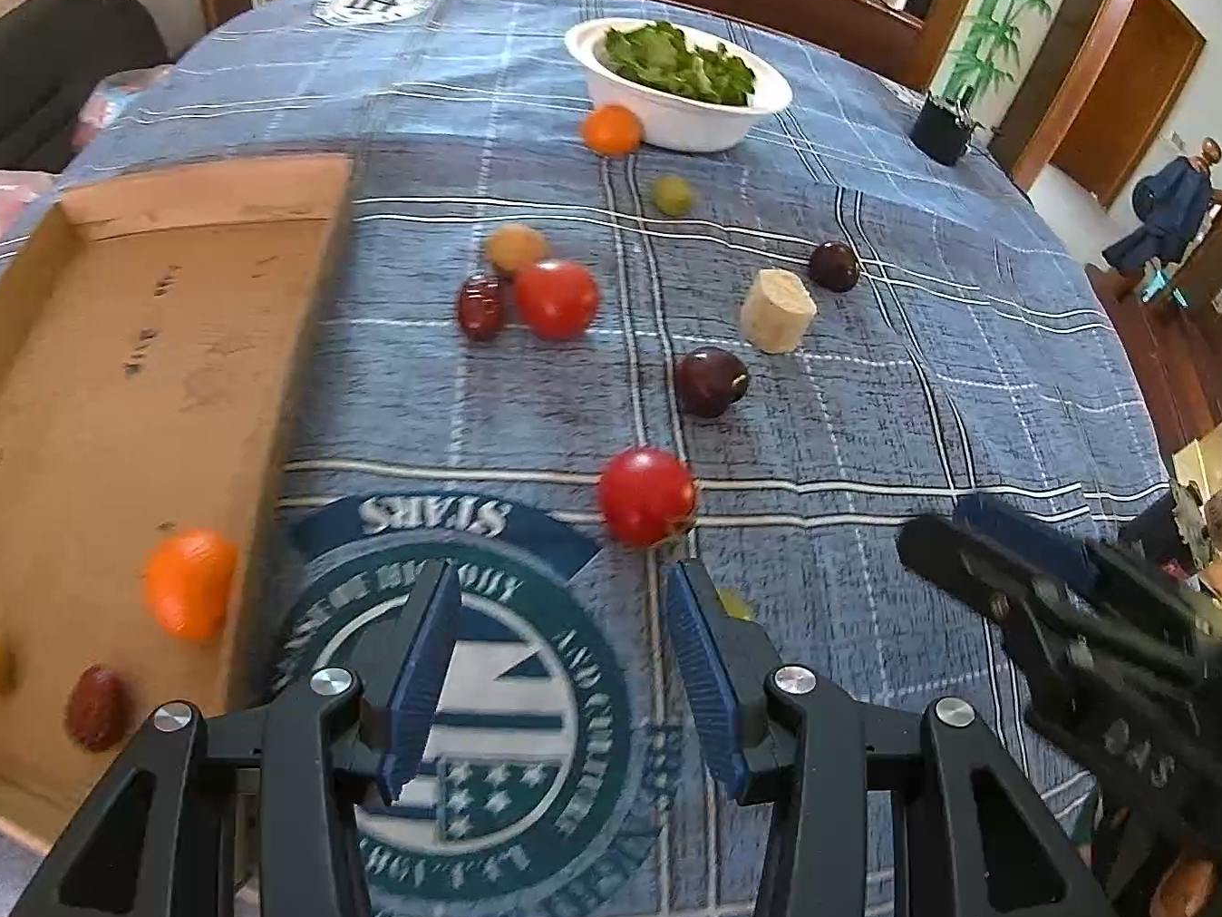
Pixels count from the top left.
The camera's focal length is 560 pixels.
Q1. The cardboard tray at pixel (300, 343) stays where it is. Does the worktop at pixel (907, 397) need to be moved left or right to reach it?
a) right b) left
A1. b) left

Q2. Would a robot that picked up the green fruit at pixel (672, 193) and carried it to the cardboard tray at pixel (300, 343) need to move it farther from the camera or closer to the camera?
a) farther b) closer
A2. b) closer

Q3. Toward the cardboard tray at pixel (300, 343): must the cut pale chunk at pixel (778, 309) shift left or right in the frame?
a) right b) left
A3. b) left

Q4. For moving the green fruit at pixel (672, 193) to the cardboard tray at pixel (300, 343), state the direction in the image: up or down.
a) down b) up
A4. a) down

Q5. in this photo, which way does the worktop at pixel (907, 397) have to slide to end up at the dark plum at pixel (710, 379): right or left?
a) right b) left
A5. b) left

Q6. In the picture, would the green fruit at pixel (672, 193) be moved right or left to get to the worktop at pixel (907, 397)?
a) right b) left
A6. a) right

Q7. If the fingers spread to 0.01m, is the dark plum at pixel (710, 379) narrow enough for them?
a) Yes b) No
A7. b) No

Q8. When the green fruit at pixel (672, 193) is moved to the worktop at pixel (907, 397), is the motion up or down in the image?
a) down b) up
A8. a) down

